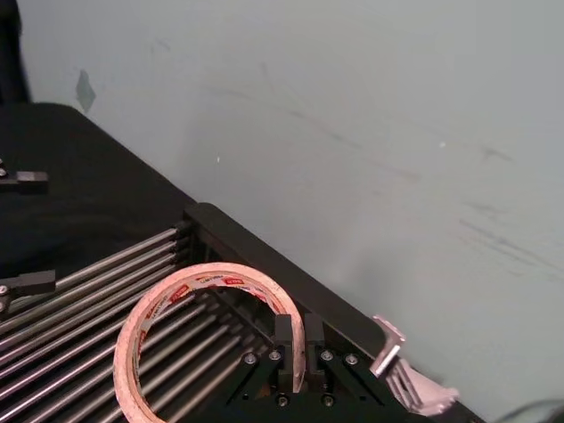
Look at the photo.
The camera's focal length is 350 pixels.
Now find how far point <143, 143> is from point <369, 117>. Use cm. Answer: Somewhere around 38 cm.
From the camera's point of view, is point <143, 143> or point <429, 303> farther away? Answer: Point <143, 143> is more distant.
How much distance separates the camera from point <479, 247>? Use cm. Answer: About 28 cm from the camera.
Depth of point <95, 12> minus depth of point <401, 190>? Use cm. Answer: By about 22 cm.
